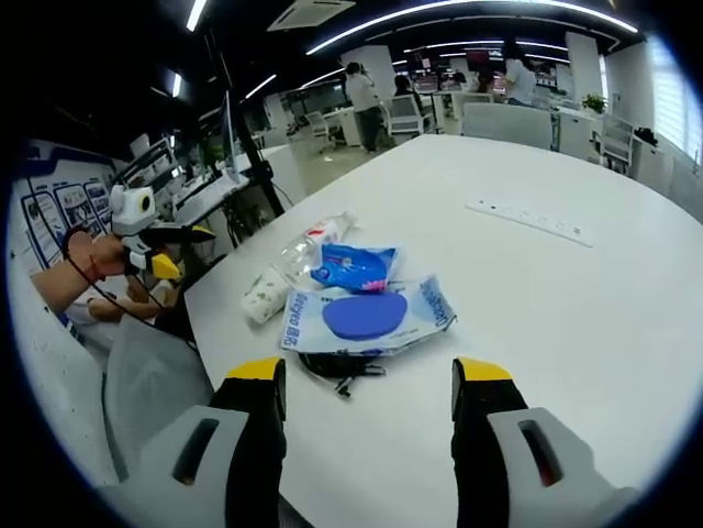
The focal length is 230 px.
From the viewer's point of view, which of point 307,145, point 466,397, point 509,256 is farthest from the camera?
point 307,145

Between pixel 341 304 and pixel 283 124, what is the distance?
214.31 inches

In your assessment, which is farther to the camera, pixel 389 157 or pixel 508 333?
pixel 389 157

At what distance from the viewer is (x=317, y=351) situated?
0.244 metres

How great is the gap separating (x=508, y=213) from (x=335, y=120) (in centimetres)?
449.2

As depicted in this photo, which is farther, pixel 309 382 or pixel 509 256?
pixel 509 256

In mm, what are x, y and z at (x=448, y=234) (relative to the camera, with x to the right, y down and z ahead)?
(156, -42, 402)

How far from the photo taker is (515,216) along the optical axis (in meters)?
0.394

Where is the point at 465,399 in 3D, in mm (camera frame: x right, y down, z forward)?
(39, 54, 69)

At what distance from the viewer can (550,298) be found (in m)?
0.244

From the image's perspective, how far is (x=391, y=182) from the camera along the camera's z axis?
636mm

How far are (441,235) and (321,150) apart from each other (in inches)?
176.94

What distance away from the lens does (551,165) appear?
1.749 feet

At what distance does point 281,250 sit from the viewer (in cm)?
50.2

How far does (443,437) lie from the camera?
0.171 m

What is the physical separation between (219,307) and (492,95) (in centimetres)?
265.5

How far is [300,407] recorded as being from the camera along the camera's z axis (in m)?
0.230

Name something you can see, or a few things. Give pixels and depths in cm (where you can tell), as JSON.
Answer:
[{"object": "black cord", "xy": [335, 366]}, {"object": "thin strip", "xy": [529, 218], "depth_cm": 37.7}]
